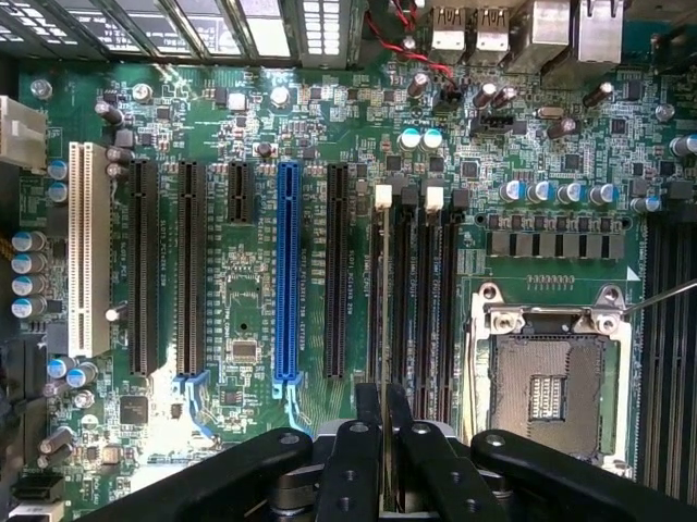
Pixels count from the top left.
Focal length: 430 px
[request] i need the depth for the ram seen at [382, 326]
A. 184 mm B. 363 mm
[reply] A
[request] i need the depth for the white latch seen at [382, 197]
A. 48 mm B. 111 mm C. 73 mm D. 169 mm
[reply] D
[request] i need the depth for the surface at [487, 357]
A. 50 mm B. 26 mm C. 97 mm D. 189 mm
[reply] D
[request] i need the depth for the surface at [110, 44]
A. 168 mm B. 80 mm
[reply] A
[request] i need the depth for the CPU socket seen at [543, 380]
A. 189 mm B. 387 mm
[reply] A
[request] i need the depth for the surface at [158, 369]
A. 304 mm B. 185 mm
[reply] B
